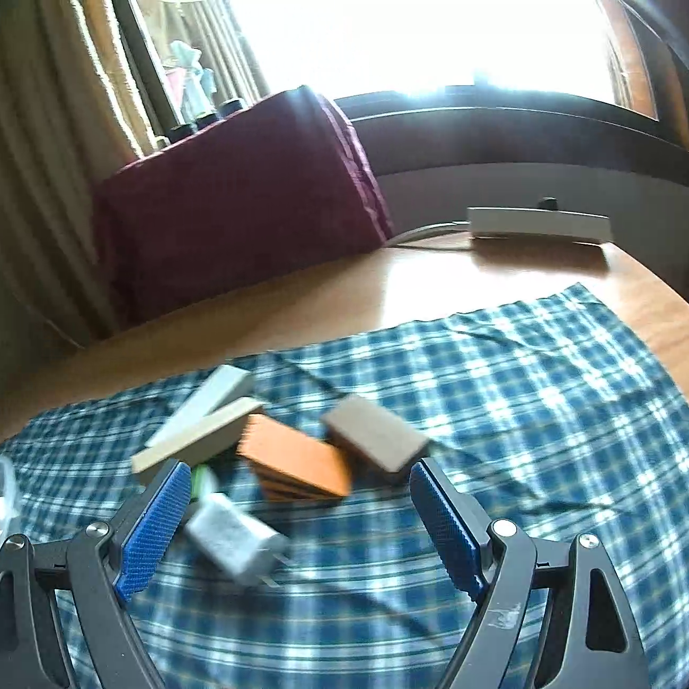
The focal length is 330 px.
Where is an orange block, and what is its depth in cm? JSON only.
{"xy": [293, 462], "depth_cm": 15.7}
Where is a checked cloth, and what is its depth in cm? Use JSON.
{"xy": [546, 412], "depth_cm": 14.6}
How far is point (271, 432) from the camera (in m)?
0.164
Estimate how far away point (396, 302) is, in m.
0.279
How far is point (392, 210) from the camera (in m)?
0.526
